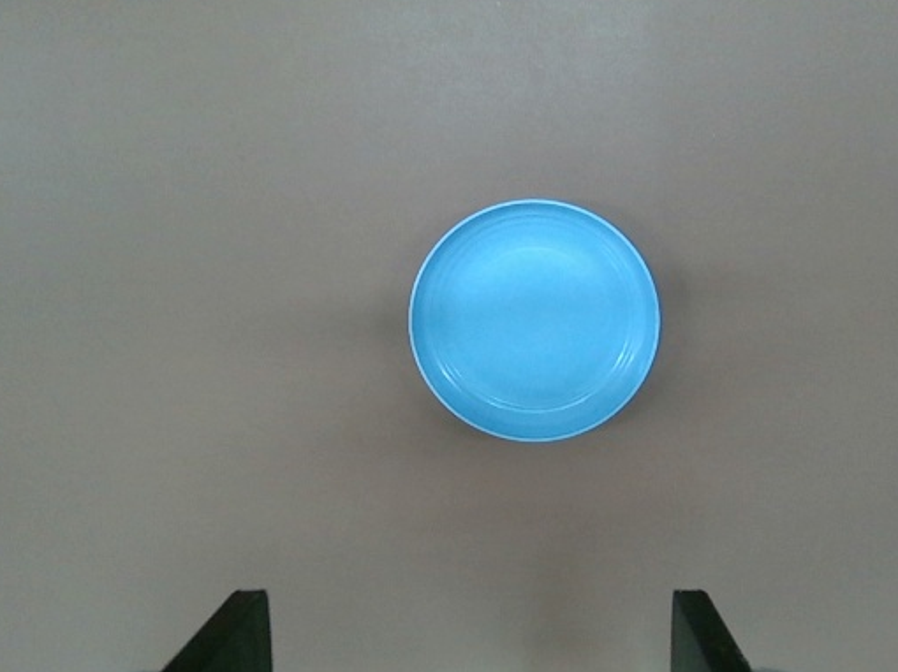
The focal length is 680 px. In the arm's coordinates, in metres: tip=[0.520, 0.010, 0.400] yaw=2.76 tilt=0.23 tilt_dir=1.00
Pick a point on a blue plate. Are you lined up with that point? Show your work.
Blue plate: at (536, 303)
Spot straight below the gripper: (524, 269)
Error right in the image ≈ 0.009 m
Error up in the image ≈ -0.028 m
Image right, in the arm's axes = (cos(yaw), sin(yaw)) = (cos(2.76), sin(2.76)) = (-0.928, 0.372)
Image up, in the arm's axes = (-sin(yaw), cos(yaw)) = (-0.372, -0.928)
Move = error right · image right + error up · image up = 0.009 · (-0.928, 0.372) + (-0.028) · (-0.372, -0.928) = (0.002, 0.029) m
Target = tip + move = (0.520, 0.010) + (0.002, 0.029) = (0.522, 0.039) m
Length of the move = √(0.002² + 0.029²) = 0.029 m
Lined up (within 0.02 m)? 0.029 ≥ 0.02, so no
